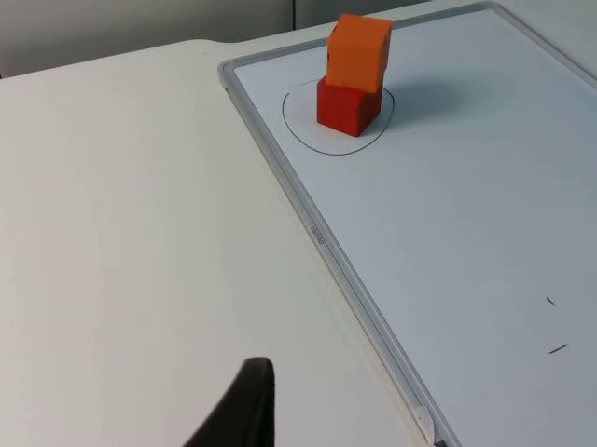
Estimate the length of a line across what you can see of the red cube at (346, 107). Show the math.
Real size: about 6.8 cm
Edge pixels: (317, 102), (378, 113)
Size in the image = sqrt((378 - 317)^2 + (113 - 102)^2) = 62 px
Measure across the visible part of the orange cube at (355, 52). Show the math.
Real size: about 5.8 cm
Edge pixels: (328, 48), (387, 58)
Size in the image = sqrt((387 - 328)^2 + (58 - 48)^2) = 60 px
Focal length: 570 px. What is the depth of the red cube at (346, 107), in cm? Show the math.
Distance = focal length * real size / size in the image = 570 * 6.8 / 62 = 62.5 cm
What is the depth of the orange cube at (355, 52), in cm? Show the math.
Distance = focal length * real size / size in the image = 570 * 5.8 / 60 = 55.1 cm
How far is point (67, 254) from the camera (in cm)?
50.3
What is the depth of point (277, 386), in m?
0.418
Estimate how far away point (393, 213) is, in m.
0.523
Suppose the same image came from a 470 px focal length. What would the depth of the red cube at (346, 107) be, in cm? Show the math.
Distance = focal length * real size / size in the image = 470 * 6.8 / 62 = 51.5 cm
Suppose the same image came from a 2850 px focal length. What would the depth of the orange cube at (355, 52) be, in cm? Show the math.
Distance = focal length * real size / size in the image = 2850 * 5.8 / 60 = 275.5 cm
